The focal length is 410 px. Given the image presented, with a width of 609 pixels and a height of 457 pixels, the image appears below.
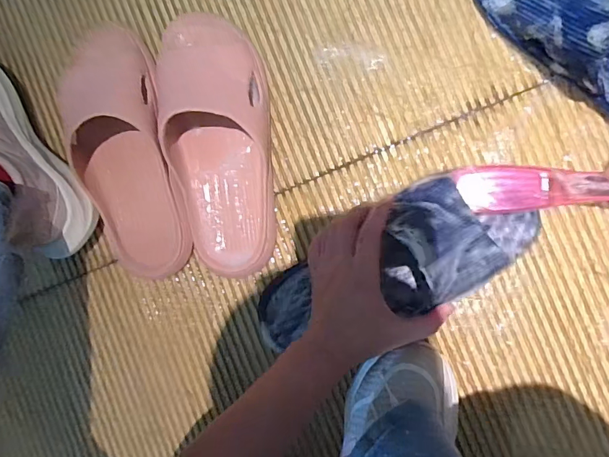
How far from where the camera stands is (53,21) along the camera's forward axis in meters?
0.452

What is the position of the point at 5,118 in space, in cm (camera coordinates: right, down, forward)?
(-30.5, -11.2, 41.4)

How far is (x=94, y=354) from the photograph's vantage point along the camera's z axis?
1.447 ft

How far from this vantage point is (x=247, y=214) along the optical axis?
412 millimetres

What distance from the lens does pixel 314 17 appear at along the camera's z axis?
41.1cm

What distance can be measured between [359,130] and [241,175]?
0.418 ft

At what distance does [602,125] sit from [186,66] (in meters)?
0.394

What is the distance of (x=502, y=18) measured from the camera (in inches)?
14.56

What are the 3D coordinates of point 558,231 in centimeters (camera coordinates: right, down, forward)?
(23.7, 0.3, 38.0)

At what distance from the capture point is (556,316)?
0.380 meters

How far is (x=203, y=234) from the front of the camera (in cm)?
41.0

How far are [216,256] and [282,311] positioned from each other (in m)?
0.085

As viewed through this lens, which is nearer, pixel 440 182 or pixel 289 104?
pixel 440 182

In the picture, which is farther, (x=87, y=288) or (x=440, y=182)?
(x=87, y=288)

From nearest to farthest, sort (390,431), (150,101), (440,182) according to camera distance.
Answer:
(390,431)
(440,182)
(150,101)

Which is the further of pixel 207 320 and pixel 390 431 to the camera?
pixel 207 320

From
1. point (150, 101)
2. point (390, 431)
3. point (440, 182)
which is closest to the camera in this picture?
point (390, 431)

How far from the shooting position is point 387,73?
1.315 feet

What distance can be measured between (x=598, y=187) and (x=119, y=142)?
0.432 meters

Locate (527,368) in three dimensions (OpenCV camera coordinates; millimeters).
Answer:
(210, 132, 384)

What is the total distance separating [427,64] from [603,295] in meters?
0.271

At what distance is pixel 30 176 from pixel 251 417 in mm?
295

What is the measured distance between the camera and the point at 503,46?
38.5 centimetres
